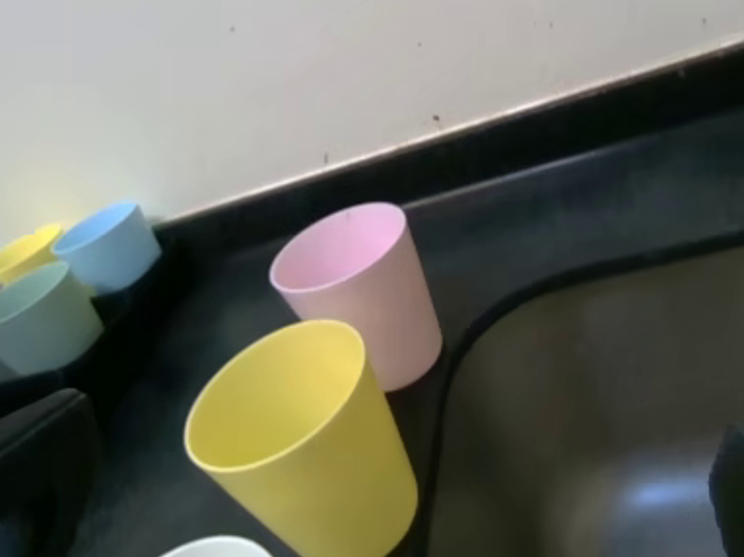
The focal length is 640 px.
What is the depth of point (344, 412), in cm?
22.0
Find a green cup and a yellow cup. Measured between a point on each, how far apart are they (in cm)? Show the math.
Green cup: pixel (33, 325), depth ≈ 42.3 cm
Yellow cup: pixel (350, 491), depth ≈ 23.0 cm
Difference across the image ≈ 23.0 cm
Depth difference = 42.3 - 23.0 = 19.3 cm
Straight-line distance = √(difference across the image² + depth difference²) = √(23.0² + 19.3²) = 30.0 cm
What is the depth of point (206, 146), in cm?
53.9
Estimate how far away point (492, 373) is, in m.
0.357
